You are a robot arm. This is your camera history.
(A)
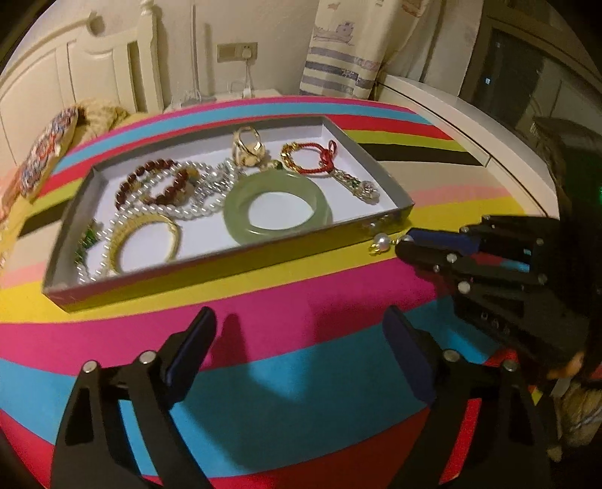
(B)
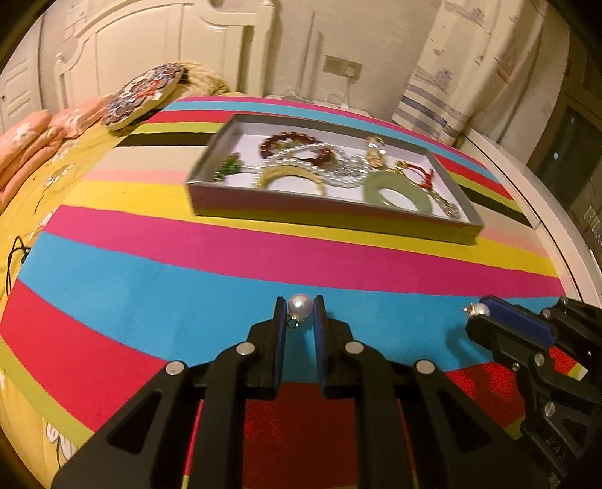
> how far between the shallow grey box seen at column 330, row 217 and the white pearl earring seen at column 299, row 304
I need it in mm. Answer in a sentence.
The 3D distance between the shallow grey box seen at column 330, row 217 and the white pearl earring seen at column 299, row 304 comes to 85 mm.
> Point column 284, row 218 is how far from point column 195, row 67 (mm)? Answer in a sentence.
A straight line from point column 195, row 67 to point column 284, row 218 would be 1054 mm long.
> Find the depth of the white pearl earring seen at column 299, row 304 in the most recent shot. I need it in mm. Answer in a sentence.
The distance from the camera to the white pearl earring seen at column 299, row 304 in the most recent shot is 121 mm.
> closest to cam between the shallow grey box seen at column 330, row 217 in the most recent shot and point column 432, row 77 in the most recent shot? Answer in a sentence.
Of the shallow grey box seen at column 330, row 217 in the most recent shot and point column 432, row 77 in the most recent shot, the shallower in depth is the shallow grey box seen at column 330, row 217 in the most recent shot.
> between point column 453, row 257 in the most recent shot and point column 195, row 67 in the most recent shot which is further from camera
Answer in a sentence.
Of point column 453, row 257 in the most recent shot and point column 195, row 67 in the most recent shot, the more remote from the camera is point column 195, row 67 in the most recent shot.
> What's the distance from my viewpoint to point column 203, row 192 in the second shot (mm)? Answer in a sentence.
The estimated depth of point column 203, row 192 in the second shot from the camera is 162 mm.
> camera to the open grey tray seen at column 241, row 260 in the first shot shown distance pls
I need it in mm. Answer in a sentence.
The camera sees the open grey tray seen at column 241, row 260 in the first shot shown at a depth of 134 mm.
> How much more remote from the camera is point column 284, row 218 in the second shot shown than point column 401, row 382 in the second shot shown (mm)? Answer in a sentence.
Point column 284, row 218 in the second shot shown is farther from the camera than point column 401, row 382 in the second shot shown by 119 mm.
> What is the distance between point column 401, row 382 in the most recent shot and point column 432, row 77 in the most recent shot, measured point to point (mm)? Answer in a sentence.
From point column 401, row 382 in the most recent shot to point column 432, row 77 in the most recent shot it is 948 mm.
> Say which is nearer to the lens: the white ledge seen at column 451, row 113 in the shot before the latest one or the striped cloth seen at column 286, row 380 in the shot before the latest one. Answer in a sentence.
Of the white ledge seen at column 451, row 113 in the shot before the latest one and the striped cloth seen at column 286, row 380 in the shot before the latest one, the one in front from the camera's view is the striped cloth.
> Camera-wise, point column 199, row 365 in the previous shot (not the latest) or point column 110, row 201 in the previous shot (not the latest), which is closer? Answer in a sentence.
Depth-wise, of point column 199, row 365 in the previous shot (not the latest) and point column 110, row 201 in the previous shot (not the latest), the nearer is point column 199, row 365 in the previous shot (not the latest).
